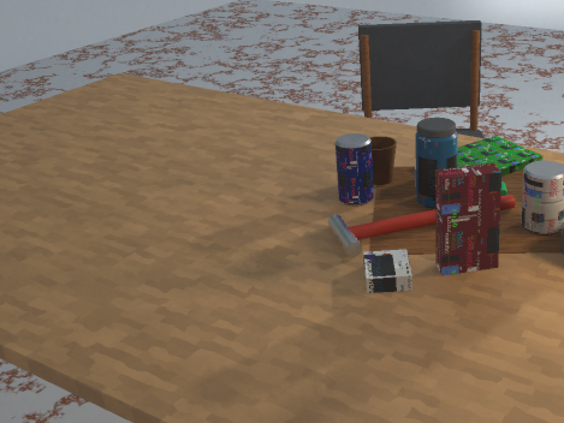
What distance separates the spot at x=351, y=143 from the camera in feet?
4.6 ft.
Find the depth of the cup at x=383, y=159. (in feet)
4.9 ft.
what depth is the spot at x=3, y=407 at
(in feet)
7.8 ft.
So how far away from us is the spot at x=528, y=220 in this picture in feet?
4.2 ft.
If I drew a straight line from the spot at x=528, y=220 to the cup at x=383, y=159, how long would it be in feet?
1.1 ft.
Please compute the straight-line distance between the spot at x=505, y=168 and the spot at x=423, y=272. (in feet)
1.3 ft.
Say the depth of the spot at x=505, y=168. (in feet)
4.9 ft.
